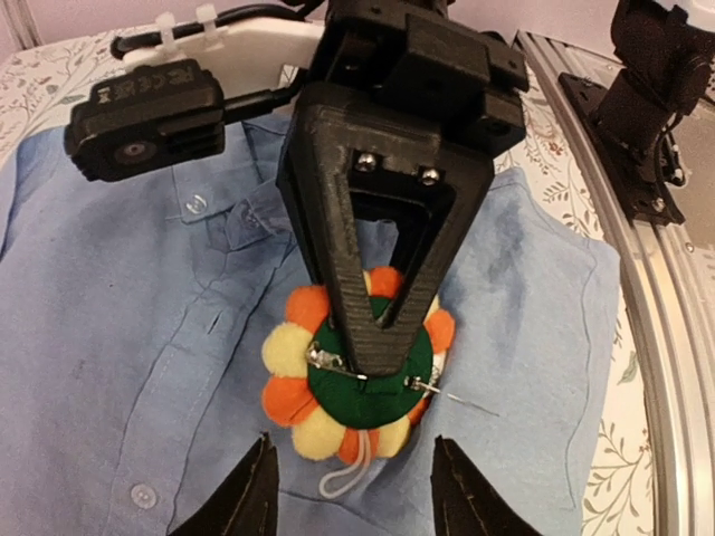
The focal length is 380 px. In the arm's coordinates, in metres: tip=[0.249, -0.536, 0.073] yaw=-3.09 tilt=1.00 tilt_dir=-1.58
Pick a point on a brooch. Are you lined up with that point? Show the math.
Brooch: at (354, 379)
Spot straight below the gripper: (350, 457)
Error right in the picture ≈ 0.000 m
Error up in the picture ≈ 0.023 m
Picture right, in the arm's axes = (cos(yaw), sin(yaw)) = (cos(-3.09), sin(-3.09)) = (-0.999, -0.052)
Picture up, in the arm's axes = (-sin(yaw), cos(yaw)) = (0.052, -0.999)
Move = error right * picture right + error up * picture up = 0.000 * (-0.999, -0.052) + 0.023 * (0.052, -0.999) = (0.001, -0.023) m
Goal = tip + move = (0.249, -0.536) + (0.001, -0.023) = (0.250, -0.559) m
Length of the move = sqrt(0.001^2 + (-0.023)^2) = 0.023 m
Lined up (within 0.02 m)? 0.023 >= 0.02, so no
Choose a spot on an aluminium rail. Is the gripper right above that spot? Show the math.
Aluminium rail: at (659, 336)
Spot straight below the gripper: (350, 457)
Error right in the picture ≈ 0.209 m
Error up in the picture ≈ 0.055 m
Picture right, in the arm's axes = (cos(yaw), sin(yaw)) = (cos(-3.09), sin(-3.09)) = (-0.999, -0.052)
Picture up, in the arm's axes = (-sin(yaw), cos(yaw)) = (0.052, -0.999)
Move = error right * picture right + error up * picture up = 0.209 * (-0.999, -0.052) + 0.055 * (0.052, -0.999) = (-0.206, -0.066) m
Goal = tip + move = (0.249, -0.536) + (-0.206, -0.066) = (0.043, -0.602) m
Length of the move = sqrt((-0.206)^2 + (-0.066)^2) = 0.216 m
Lined up (within 0.02 m)? 0.216 >= 0.02, so no
